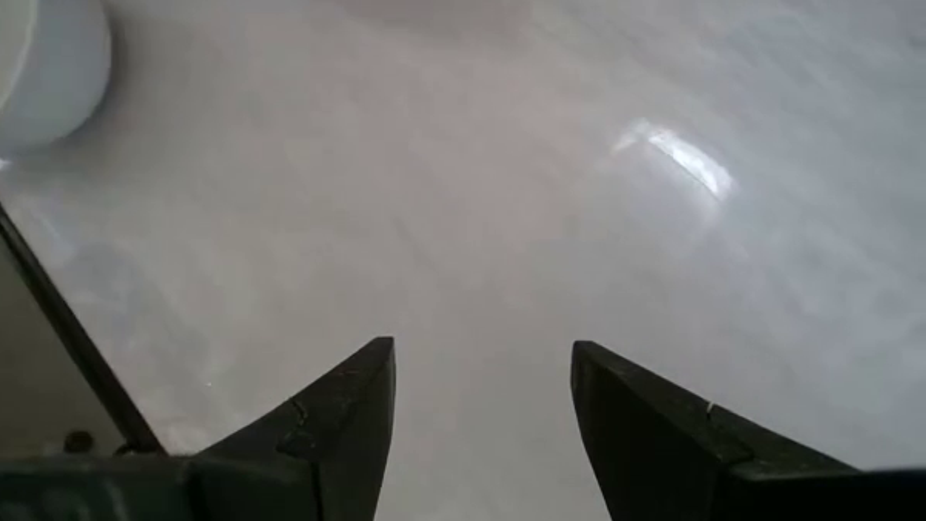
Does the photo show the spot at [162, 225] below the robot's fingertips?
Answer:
No.
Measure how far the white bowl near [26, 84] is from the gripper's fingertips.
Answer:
Around 0.328 metres, I'd say.
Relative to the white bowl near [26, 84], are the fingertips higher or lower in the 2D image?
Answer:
In the 2D image, the fingertips appear lower than the white bowl near [26, 84].
